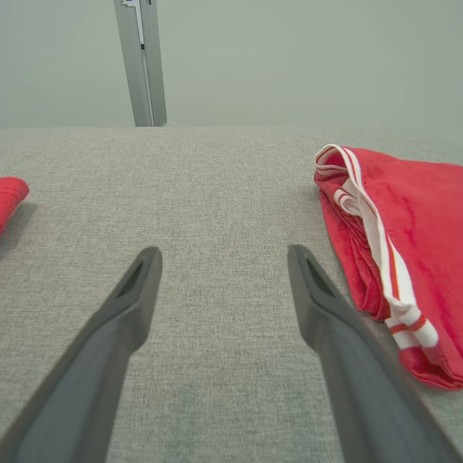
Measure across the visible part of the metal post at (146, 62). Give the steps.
Actual size: about 7.4 cm
Edge pixels: (124, 64), (161, 61)
Size in pixels = sqrt((161 - 124)^2 + (64 - 61)^2) = 37 px
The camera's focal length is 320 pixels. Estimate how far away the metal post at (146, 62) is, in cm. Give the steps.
Distance = focal length * actual size / size in pixels = 320 * 7.4 / 37 = 64.0 cm
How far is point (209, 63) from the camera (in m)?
0.649
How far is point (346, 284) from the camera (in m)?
0.191
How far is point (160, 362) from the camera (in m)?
0.156
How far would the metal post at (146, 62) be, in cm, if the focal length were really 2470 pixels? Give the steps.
Distance = focal length * actual size / size in pixels = 2470 * 7.4 / 37 = 494.0 cm
